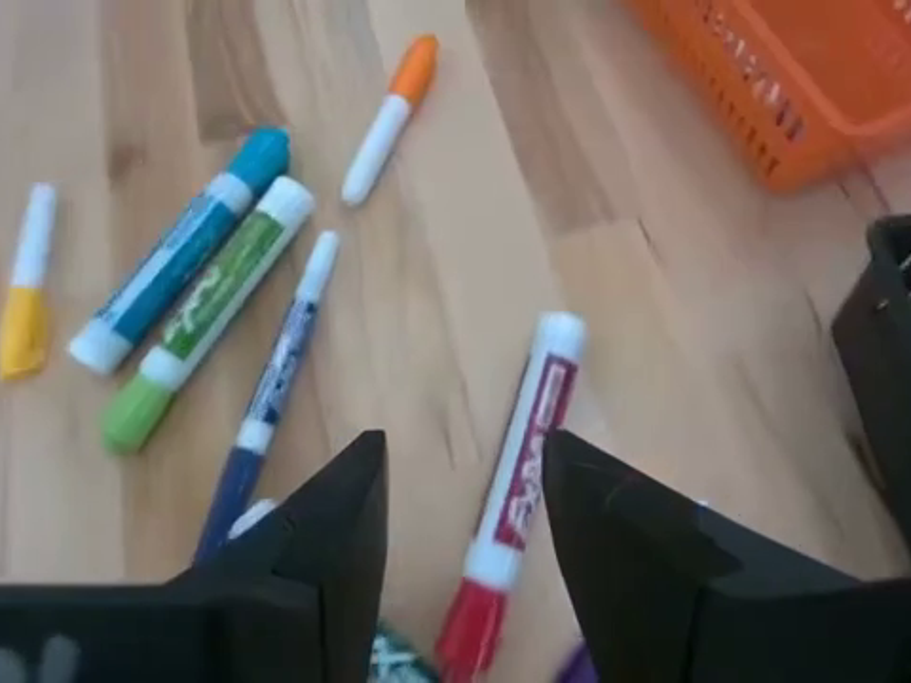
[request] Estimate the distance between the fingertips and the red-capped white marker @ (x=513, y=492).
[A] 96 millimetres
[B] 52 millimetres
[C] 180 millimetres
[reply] A
